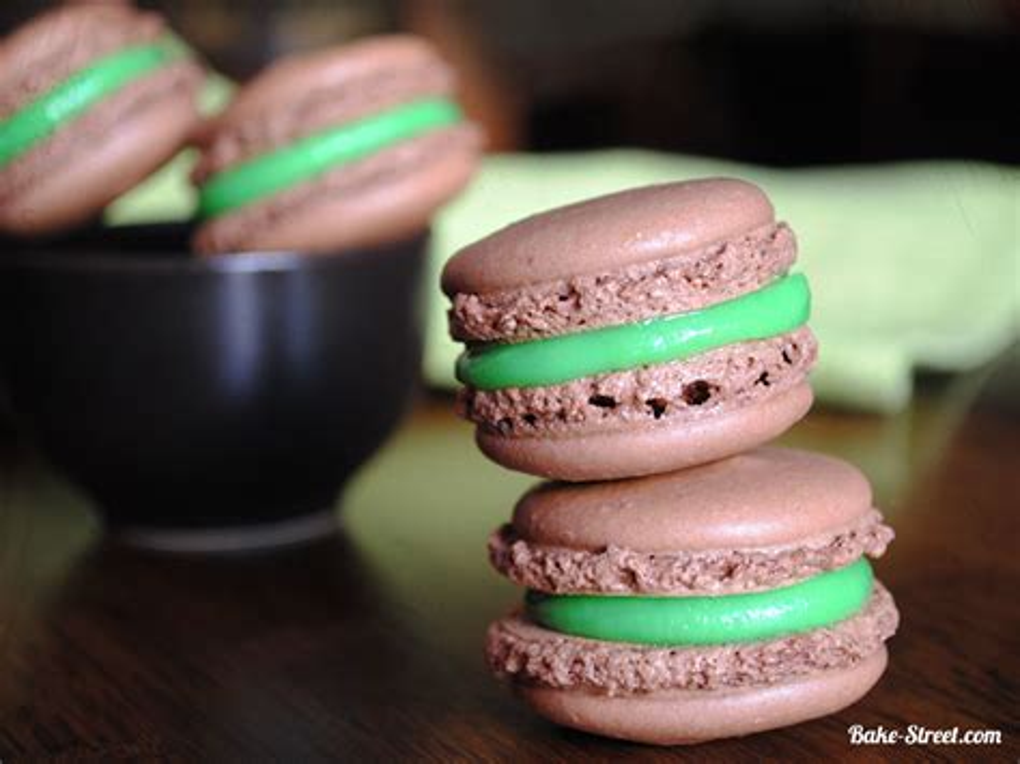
Need to know the nearer one: the bottom macaron shell at (706, 706) or point (222, 218).
Answer: The bottom macaron shell at (706, 706)
From where this photo was taken, how far away is the mint green filling at (638, 338)? No need to be exact.
Answer: Approx. 26 centimetres
the depth at the brown macaron at (698, 599)? No need to be exact.
Answer: Approx. 26 centimetres
Say whether the macaron shell at (681, 661) is located less than 10 centimetres from the camera that shot this. Yes or no?
Answer: No
Find the distance between the top macaron shell at (696, 526) and the camera. No need to be exact.
Answer: Approx. 26 centimetres
Looking at this photo, what's the depth of point (704, 635)? No need to be exact.
Answer: Approx. 26 centimetres
Where along the depth axis is point (130, 562), counting from the camera? No need to be exact.
Answer: Approx. 34 centimetres
How far into the scene is point (186, 274), counting from the camera? No need to be exact.
Answer: Approx. 34 centimetres
